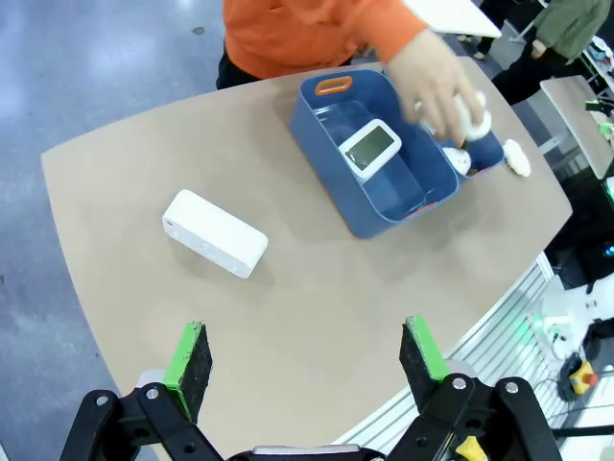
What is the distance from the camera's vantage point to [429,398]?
0.101 metres

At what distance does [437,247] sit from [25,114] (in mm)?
1907

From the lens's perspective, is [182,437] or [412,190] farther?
[412,190]

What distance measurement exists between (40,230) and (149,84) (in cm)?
91.6

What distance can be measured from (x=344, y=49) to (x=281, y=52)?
0.515 feet

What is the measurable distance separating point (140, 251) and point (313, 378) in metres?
0.301

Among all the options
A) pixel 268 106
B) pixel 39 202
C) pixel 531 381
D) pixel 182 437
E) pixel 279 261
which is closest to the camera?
pixel 182 437

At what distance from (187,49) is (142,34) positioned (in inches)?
12.92

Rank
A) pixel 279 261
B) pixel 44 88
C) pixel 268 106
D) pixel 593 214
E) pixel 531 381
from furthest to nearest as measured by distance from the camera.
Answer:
pixel 593 214 → pixel 44 88 → pixel 531 381 → pixel 268 106 → pixel 279 261

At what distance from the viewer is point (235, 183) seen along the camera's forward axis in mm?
529

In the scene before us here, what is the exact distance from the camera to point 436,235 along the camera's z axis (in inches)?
24.56

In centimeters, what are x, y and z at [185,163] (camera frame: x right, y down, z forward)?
(-18.9, -11.2, 51.4)

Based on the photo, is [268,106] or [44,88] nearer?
[268,106]

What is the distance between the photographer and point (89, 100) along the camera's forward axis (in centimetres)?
142.5

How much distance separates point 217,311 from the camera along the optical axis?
1.494 feet

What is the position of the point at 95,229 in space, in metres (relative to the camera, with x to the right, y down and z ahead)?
(-0.303, -0.010, 0.436)

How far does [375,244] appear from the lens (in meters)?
0.573

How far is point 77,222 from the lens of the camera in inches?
16.90

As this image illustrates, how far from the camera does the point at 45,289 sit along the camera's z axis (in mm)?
1085

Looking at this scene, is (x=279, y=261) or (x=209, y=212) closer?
(x=209, y=212)

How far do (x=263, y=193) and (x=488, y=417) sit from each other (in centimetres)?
48.4

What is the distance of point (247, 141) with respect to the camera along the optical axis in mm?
562

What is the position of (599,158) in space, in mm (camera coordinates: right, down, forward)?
(1616, -424, 1397)
